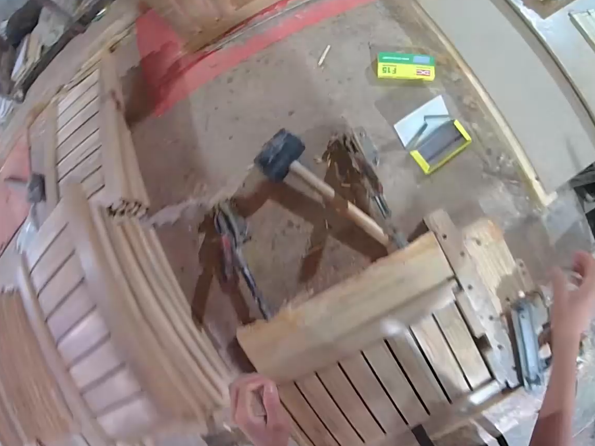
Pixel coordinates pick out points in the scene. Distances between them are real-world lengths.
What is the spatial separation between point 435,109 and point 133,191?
679mm

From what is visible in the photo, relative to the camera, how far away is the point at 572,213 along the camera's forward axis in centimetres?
50.5

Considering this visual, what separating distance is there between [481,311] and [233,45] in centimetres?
81.9

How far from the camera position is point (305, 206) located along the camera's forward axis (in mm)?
638

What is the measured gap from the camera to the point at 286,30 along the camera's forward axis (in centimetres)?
67.3

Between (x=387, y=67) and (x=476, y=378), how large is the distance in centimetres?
68.1

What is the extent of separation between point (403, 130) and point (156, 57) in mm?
686

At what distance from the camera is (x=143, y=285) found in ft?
1.80

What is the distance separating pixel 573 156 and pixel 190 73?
3.031 ft

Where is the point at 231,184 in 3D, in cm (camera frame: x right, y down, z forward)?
(-14.1, -7.9, 66.8)

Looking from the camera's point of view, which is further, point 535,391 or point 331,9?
point 331,9

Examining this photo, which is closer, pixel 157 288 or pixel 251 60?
pixel 157 288

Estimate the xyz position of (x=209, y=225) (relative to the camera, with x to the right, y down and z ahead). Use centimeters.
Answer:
(-19.3, 0.6, 67.7)

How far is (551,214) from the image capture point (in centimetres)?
51.9

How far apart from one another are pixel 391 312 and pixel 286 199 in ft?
0.99

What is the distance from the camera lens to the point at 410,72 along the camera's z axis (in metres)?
0.59

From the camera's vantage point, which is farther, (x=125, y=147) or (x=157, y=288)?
(x=125, y=147)

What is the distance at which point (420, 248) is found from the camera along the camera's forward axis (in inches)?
21.48

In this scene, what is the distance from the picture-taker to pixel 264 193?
0.66 m

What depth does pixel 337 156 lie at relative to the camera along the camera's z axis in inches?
24.46

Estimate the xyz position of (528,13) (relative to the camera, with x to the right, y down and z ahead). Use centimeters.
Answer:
(50.9, -50.1, 47.8)
